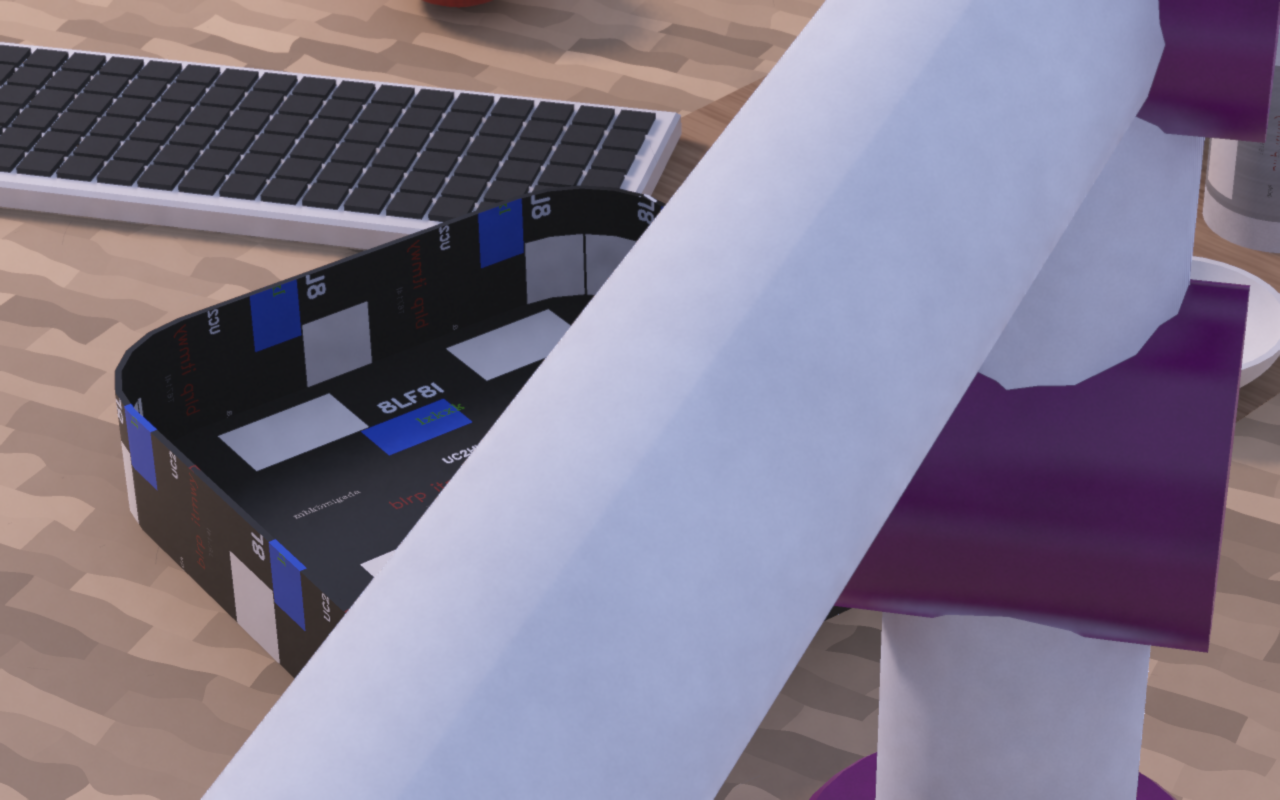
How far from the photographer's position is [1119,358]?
80.8cm

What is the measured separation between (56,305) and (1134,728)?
57.5cm

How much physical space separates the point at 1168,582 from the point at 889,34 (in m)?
0.192

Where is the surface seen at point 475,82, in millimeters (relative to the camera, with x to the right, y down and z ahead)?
(-78, -150, 1454)

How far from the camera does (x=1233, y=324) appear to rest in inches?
32.03

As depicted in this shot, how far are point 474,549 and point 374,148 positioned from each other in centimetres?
81.0

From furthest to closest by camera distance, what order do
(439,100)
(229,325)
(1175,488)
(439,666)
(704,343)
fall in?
1. (439,100)
2. (229,325)
3. (1175,488)
4. (704,343)
5. (439,666)

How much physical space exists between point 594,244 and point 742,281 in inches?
25.31

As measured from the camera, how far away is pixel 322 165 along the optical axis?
1.358m

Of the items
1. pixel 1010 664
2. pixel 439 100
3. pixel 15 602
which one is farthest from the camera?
pixel 439 100

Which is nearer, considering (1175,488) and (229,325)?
(1175,488)

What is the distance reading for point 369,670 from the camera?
0.550m

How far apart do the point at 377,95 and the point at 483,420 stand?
256 millimetres

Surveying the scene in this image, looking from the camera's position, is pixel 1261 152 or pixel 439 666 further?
pixel 1261 152

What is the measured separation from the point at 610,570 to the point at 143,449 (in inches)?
22.81

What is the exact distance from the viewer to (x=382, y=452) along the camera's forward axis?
1.187 meters

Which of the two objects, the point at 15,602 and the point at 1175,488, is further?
the point at 15,602

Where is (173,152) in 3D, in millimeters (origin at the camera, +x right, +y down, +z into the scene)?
(-207, -110, 1363)

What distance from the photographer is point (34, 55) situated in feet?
4.741

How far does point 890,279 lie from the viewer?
64.4cm

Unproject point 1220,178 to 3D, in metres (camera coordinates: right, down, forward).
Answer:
(0.247, -0.094, 1.310)

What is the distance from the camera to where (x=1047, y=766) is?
87.0 cm

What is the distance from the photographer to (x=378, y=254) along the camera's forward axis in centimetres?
121.8
